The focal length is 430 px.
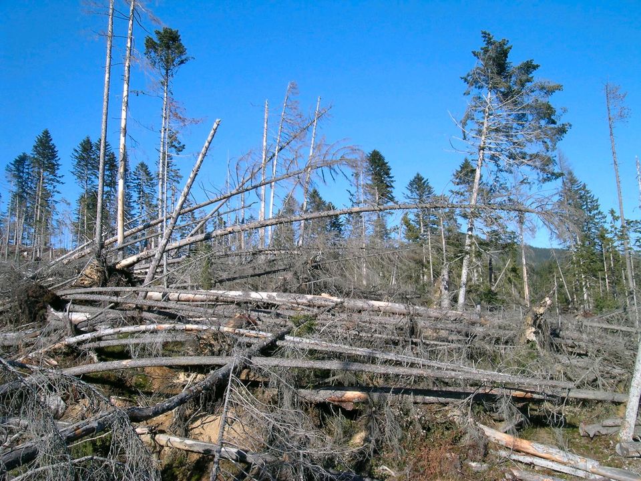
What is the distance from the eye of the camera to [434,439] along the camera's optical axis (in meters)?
6.11

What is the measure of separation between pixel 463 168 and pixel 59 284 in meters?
12.7

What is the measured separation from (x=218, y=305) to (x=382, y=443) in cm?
326

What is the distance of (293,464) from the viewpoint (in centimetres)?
454

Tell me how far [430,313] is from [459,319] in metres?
0.57

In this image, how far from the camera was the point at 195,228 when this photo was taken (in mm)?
9359

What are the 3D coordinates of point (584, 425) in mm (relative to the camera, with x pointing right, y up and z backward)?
(4117, -2889, -6672)

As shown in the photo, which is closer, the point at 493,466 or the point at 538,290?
the point at 493,466

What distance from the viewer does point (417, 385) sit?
636 cm

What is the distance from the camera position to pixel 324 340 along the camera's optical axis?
6418 mm

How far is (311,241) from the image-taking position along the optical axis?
28.8 ft

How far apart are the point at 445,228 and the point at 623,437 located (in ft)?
16.8

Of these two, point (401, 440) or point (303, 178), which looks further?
point (303, 178)

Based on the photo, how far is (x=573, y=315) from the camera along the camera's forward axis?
901cm

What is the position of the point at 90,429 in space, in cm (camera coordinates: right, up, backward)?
(-191, -157, -355)

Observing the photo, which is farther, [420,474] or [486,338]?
[486,338]

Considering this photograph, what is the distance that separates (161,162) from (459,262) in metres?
12.0

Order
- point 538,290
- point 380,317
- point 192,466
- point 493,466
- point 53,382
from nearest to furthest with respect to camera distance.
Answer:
point 53,382 → point 192,466 → point 493,466 → point 380,317 → point 538,290

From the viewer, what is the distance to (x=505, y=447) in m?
6.04

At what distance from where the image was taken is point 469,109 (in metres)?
13.8

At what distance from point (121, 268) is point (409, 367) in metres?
5.60

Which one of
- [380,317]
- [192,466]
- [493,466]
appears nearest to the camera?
[192,466]

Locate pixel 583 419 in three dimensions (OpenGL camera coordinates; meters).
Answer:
(4.24, -2.88, -6.88)
